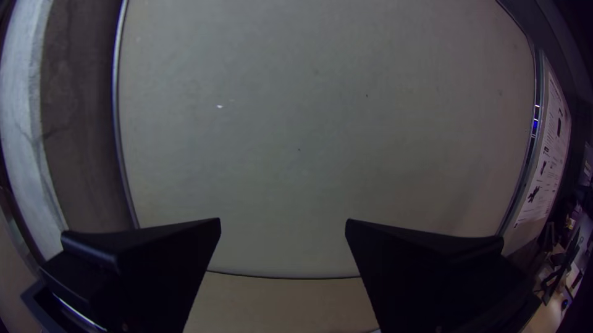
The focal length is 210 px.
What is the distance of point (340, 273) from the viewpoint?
580mm

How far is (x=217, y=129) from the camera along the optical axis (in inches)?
17.26

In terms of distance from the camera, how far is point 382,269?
0.07 m

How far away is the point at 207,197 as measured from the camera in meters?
0.49

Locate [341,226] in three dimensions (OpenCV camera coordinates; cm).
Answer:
(15.1, 14.7, 52.2)

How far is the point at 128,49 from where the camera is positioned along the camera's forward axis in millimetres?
352

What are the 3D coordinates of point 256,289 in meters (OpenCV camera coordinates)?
(-0.076, 0.339, 0.528)

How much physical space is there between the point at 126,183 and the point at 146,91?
0.25 meters

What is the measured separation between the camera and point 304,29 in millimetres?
369

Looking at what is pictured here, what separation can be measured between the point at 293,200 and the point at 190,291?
1.425 feet

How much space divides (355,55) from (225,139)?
0.34 metres

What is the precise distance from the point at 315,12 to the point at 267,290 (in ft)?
2.29

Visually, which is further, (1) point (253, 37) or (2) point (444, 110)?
(2) point (444, 110)

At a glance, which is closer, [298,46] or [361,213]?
[298,46]

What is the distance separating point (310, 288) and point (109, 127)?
0.70m

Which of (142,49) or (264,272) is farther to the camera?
(264,272)

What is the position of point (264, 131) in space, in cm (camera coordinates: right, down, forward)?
(-3.9, -7.9, 44.5)

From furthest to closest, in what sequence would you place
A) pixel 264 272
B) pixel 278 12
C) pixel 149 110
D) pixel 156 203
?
1. pixel 264 272
2. pixel 156 203
3. pixel 149 110
4. pixel 278 12

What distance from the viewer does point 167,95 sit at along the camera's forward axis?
15.93 inches

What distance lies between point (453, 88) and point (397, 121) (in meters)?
0.22

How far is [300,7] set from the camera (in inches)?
13.76

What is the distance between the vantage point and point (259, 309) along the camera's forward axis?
1.517 feet

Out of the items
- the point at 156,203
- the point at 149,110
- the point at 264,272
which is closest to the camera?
the point at 149,110
